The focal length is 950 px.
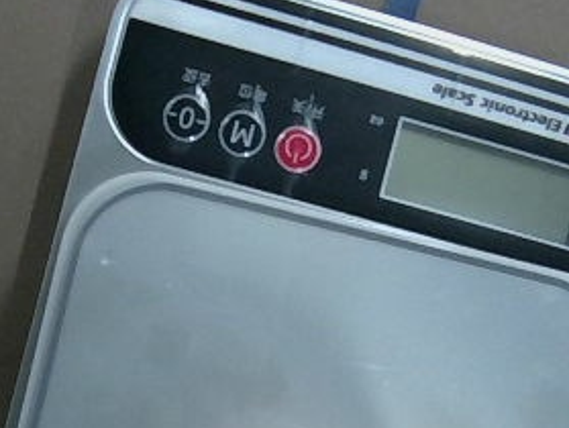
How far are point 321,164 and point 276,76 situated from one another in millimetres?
25

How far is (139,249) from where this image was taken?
221 millimetres

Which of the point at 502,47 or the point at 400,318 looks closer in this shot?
the point at 400,318

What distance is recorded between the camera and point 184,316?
222 mm

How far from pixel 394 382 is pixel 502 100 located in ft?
0.260

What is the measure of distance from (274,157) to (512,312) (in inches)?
2.75

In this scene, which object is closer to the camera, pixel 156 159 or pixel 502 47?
pixel 156 159

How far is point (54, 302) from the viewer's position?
0.217m

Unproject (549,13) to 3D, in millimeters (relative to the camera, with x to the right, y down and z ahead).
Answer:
(74, -56, 281)

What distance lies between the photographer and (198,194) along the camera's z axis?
0.735 ft

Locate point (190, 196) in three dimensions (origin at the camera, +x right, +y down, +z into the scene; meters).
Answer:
(-0.022, -0.004, 0.224)

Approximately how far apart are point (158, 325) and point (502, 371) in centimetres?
8.5

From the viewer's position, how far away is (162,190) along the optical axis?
223 mm

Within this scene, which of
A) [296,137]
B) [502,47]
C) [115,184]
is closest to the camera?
[115,184]

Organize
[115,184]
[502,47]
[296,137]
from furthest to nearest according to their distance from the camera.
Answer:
[502,47]
[296,137]
[115,184]

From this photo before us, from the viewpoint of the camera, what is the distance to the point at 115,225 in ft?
0.721

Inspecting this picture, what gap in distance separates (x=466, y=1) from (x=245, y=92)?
75 millimetres

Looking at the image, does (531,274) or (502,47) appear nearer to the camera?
(531,274)

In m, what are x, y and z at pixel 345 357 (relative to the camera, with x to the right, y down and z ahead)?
(0.015, 0.035, 0.230)

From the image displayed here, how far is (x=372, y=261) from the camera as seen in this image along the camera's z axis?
232mm

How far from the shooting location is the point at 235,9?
0.243 m

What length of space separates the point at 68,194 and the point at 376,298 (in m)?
0.080

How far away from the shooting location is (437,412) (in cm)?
23.3
